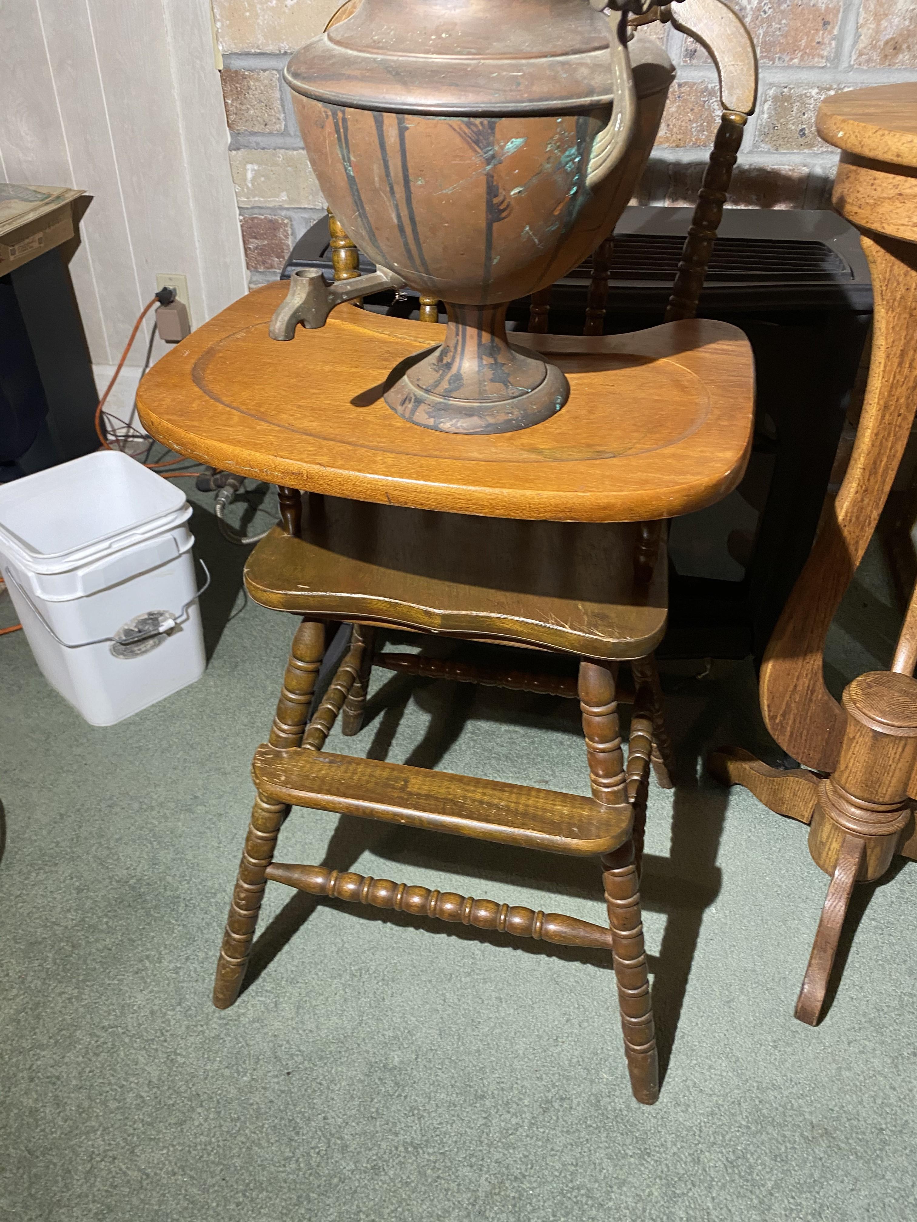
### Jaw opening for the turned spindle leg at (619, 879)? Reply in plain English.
The width across the turned spindle leg at (619, 879) works out to 0.03 m.

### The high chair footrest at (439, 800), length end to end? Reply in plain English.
The physical length of the high chair footrest at (439, 800) comes to roughly 0.36 m.

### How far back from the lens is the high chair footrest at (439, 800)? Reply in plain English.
In camera coordinates, the high chair footrest at (439, 800) has a depth of 1.29 m.

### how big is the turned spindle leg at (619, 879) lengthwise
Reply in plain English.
Based on the photo, the length of the turned spindle leg at (619, 879) is estimated at 0.43 m.

